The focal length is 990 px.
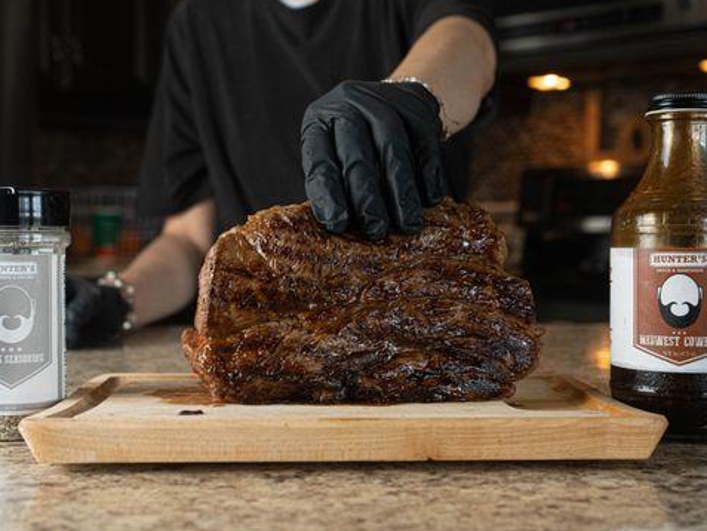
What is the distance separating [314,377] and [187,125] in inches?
56.1

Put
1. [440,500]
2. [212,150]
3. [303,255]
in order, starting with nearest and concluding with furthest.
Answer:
[440,500] < [303,255] < [212,150]

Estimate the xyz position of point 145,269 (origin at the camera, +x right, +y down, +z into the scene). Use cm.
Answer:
(-41, 1, 196)

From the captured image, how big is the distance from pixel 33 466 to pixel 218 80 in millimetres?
1483

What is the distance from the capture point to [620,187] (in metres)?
3.42

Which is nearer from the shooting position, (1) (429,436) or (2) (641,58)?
(1) (429,436)

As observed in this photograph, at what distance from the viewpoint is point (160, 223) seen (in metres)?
4.13

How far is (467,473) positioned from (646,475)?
0.13m

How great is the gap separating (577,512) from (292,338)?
1.15 feet

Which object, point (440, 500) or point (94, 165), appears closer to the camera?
point (440, 500)

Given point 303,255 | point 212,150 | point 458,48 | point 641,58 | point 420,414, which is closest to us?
point 420,414

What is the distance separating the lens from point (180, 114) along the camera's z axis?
2.20 meters

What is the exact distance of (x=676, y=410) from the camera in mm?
792

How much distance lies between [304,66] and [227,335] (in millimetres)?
1199

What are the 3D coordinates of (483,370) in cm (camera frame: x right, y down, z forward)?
(12, 10, 90)

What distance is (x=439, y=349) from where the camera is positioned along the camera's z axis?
0.91m

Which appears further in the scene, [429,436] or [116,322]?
[116,322]

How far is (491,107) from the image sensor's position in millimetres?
1766

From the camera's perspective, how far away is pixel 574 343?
5.22ft

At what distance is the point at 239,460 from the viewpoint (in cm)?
73

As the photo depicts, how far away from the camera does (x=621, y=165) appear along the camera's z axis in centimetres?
364

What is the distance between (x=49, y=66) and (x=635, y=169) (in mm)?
2215

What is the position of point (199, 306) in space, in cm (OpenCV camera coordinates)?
(-15, 4, 95)
